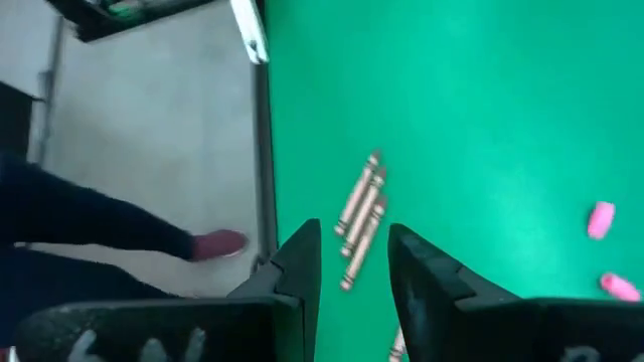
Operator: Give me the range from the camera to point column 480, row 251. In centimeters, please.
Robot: Roughly 27.8 centimeters.
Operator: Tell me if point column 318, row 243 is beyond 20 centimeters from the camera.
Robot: No
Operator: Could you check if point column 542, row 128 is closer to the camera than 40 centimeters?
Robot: Yes
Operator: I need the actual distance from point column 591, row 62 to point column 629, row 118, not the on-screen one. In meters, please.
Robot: About 0.062 meters.
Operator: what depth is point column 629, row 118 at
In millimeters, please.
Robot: That's 278 millimeters.
